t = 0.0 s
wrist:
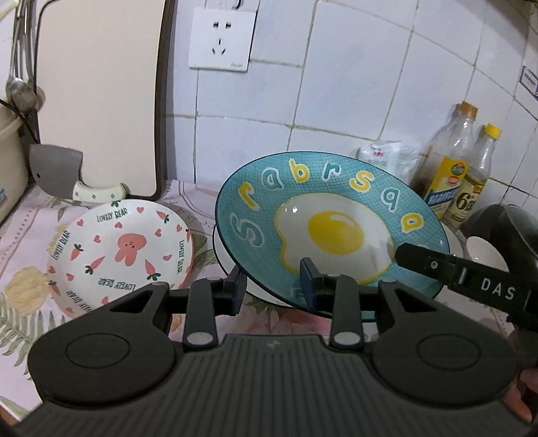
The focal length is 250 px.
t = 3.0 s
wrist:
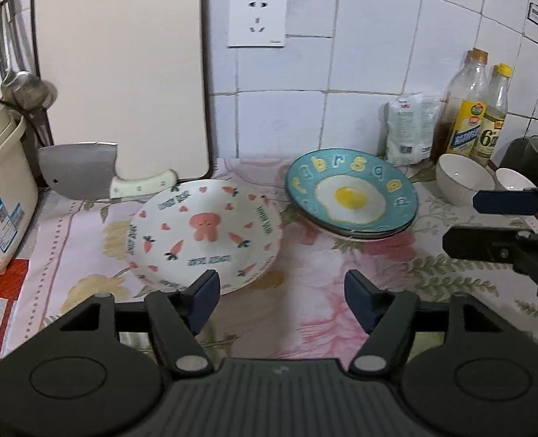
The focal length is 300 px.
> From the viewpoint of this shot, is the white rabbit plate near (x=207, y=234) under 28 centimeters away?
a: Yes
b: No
b
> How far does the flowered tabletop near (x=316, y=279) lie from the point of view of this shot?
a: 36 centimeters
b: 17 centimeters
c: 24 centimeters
a
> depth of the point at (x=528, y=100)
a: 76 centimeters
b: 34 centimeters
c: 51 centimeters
c
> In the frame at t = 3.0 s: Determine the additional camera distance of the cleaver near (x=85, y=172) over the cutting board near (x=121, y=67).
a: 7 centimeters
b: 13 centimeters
a
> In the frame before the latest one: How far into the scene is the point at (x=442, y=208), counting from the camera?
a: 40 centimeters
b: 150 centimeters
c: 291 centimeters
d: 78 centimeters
a
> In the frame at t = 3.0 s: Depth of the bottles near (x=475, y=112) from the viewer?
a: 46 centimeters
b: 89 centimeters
a
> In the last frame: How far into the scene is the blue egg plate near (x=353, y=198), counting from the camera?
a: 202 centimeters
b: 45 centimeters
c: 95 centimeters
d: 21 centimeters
b
